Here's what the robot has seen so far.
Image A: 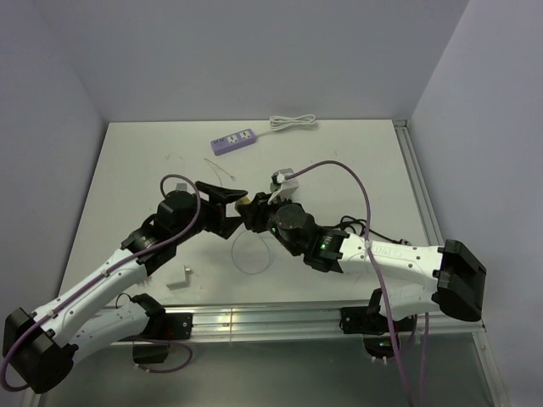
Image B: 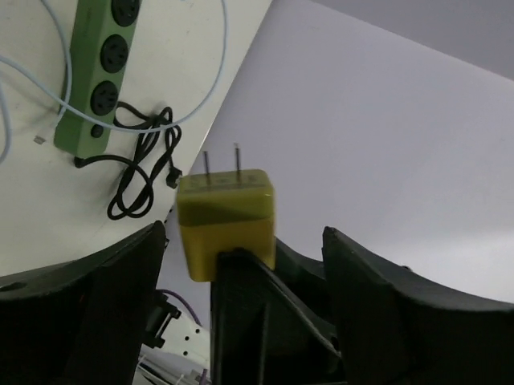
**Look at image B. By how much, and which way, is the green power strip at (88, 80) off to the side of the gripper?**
154 millimeters left.

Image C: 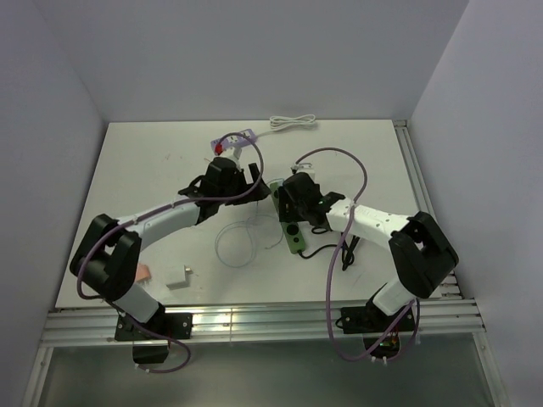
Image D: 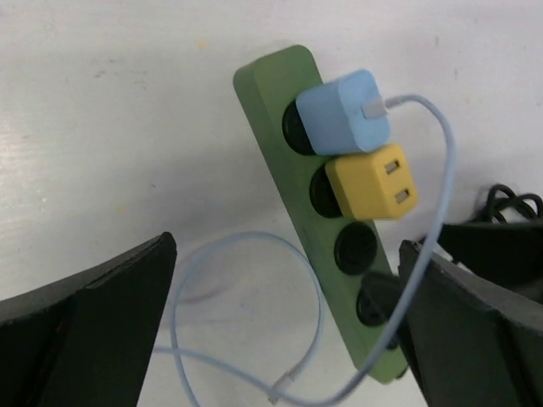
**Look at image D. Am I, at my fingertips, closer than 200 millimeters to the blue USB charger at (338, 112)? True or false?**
True.

